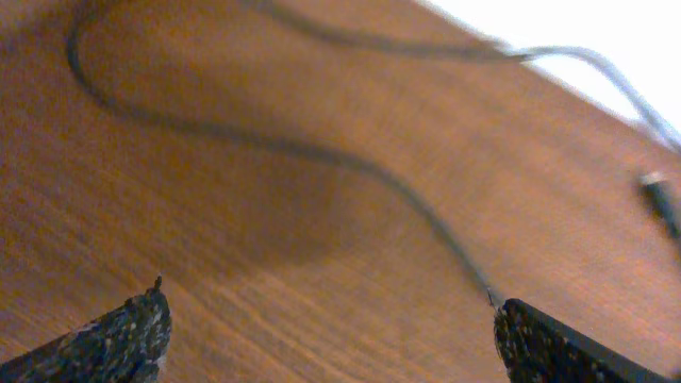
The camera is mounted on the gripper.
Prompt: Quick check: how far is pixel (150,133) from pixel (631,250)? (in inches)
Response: They're about 10.5 inches apart.

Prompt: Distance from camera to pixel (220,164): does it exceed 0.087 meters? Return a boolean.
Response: True

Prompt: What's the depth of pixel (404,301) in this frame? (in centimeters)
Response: Depth: 15.8 centimeters.

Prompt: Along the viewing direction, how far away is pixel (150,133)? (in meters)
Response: The depth is 0.165 meters.

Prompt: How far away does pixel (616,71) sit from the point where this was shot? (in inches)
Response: That's 8.6 inches.

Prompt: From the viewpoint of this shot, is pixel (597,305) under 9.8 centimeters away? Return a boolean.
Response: False

